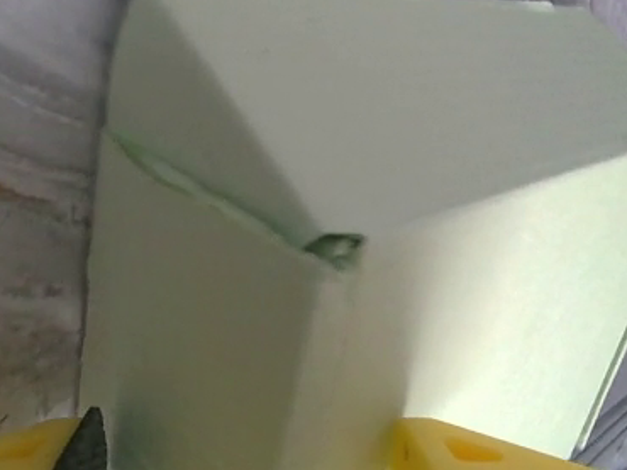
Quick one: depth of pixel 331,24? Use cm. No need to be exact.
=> It's roughly 9 cm from the lens.
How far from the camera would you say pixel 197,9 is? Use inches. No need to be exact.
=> Pixel 197,9 sits about 3 in away.
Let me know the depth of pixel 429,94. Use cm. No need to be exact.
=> Estimated at 10 cm.
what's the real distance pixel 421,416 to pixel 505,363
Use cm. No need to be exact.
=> roughly 3 cm
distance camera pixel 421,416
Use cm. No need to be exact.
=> Maybe 10 cm.
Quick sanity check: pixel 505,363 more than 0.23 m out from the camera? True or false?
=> False.
